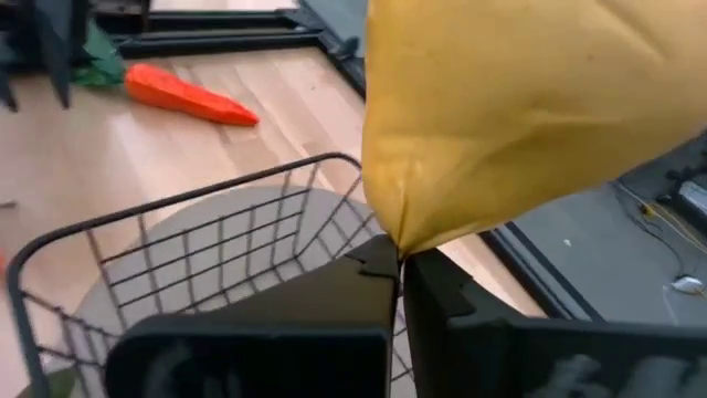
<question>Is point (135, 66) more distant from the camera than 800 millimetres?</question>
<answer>No.</answer>
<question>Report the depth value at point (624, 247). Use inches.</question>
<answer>75.3 inches.</answer>
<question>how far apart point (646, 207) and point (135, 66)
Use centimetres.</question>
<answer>273.3 centimetres.</answer>
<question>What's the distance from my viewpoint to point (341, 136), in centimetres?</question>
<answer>48.9 centimetres.</answer>
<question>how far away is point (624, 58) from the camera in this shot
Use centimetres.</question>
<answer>7.9 centimetres.</answer>
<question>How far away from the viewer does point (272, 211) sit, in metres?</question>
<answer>0.375 metres.</answer>
